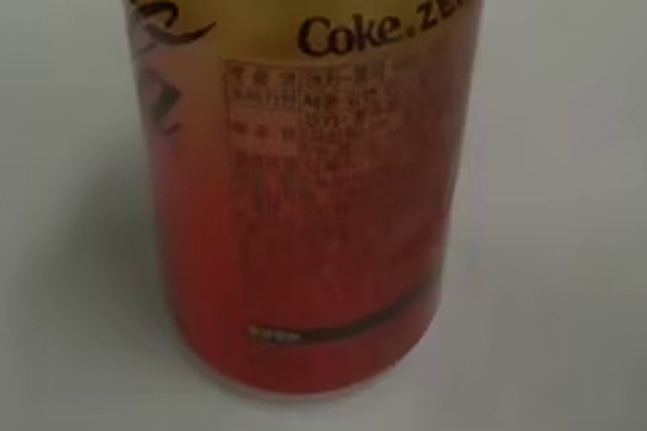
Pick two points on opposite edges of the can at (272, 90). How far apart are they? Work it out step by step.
Real span: about 5.9 cm
Endpoints: (142, 109), (472, 62)
Apparent span = sqrt((472 - 142)^2 + (109 - 62)^2) = 333 px
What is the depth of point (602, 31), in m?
0.337
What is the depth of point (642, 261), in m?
0.271
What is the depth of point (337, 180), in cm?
18.6
